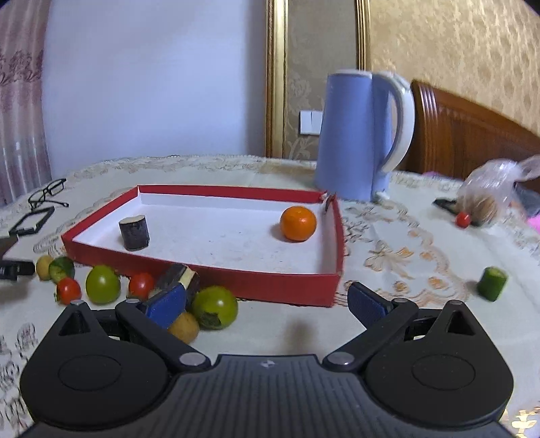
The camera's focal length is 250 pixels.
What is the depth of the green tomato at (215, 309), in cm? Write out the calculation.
Physical span ≈ 3.3 cm
Opposite edges: (202, 288), (227, 327)
Span in the image = √((227 - 202)² + (327 - 288)²) = 46 px
Distance from the camera = focal length × physical span / span in the image = 250 × 3.3 / 46 = 17.9 cm
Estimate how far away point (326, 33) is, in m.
0.744
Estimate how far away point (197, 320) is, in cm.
16.8
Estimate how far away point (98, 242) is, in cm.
28.6
